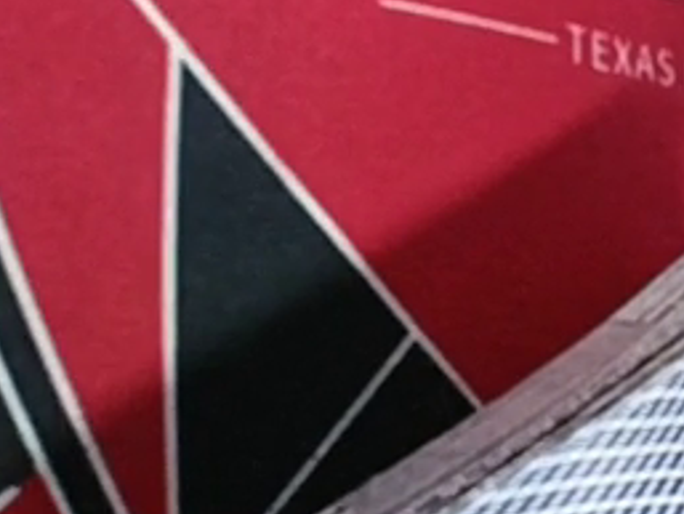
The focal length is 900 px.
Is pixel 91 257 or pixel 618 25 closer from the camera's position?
pixel 91 257

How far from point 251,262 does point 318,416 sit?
0.062 feet

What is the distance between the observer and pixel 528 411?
97mm

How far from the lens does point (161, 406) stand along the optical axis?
88 millimetres

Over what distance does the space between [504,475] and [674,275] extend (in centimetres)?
4.9

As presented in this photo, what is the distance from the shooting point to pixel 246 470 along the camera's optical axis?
9.3 centimetres

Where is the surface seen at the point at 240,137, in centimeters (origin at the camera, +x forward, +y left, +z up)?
(9.2, 1.1, 1.2)

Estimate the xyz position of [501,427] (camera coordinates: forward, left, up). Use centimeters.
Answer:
(9.6, -1.7, -1.9)

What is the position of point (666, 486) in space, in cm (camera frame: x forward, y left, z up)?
(9.7, -3.8, -2.7)

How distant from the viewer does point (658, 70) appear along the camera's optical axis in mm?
129

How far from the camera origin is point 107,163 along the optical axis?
0.278 feet

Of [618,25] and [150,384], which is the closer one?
[150,384]

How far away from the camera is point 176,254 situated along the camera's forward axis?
0.089 metres

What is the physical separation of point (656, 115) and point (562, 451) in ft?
0.203

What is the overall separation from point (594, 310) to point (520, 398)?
2.7 centimetres

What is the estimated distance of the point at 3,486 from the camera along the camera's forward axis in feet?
0.260

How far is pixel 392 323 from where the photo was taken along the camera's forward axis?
103 millimetres

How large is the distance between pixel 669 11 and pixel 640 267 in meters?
0.041

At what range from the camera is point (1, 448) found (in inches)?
3.12

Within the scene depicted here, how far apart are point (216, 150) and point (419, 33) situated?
0.030 m
